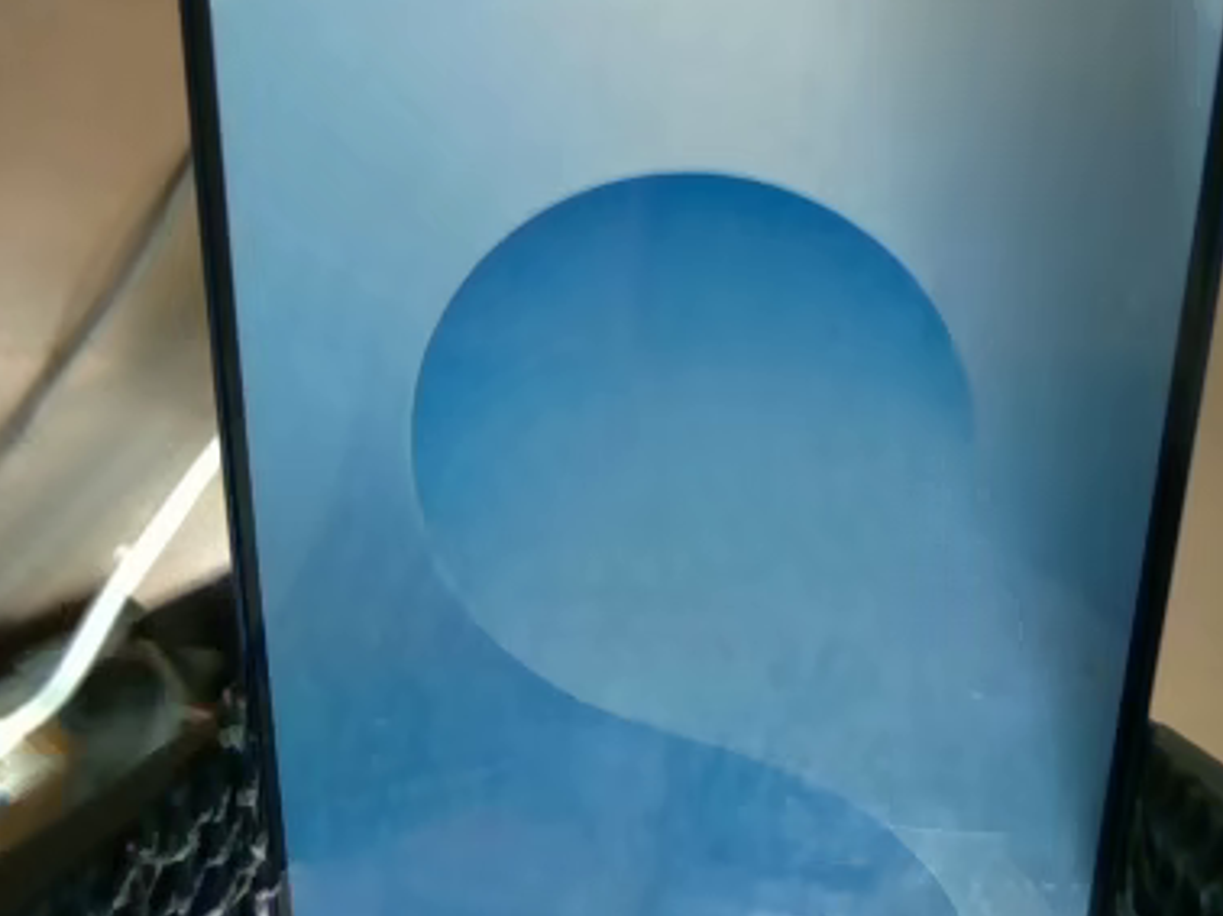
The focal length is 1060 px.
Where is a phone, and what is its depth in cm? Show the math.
Position in the image: (723, 118)
Edge pixels: (221, 404), (1195, 404)
Size in pixels = 1195 - 221 = 974 px
True size ≈ 7.4 cm
Distance from the camera = focal length · true size / size in pixels = 1060 · 7.4 / 974 = 8.1 cm
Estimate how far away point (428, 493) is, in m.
0.08
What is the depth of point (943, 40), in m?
0.07
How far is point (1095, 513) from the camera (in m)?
0.08
